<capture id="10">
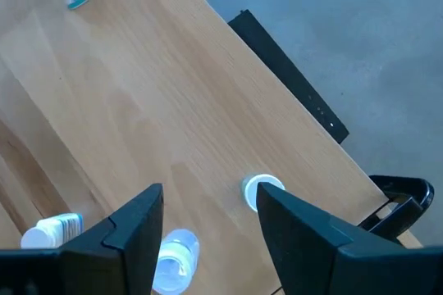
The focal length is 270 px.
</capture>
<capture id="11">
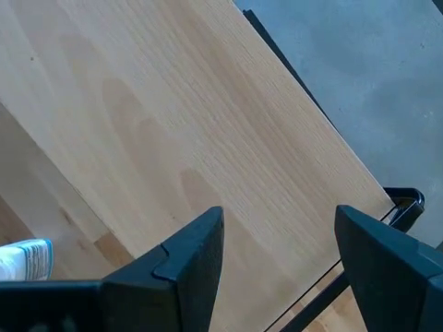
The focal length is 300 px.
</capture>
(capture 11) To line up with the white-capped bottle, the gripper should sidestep left.
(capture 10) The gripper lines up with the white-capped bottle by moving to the left.
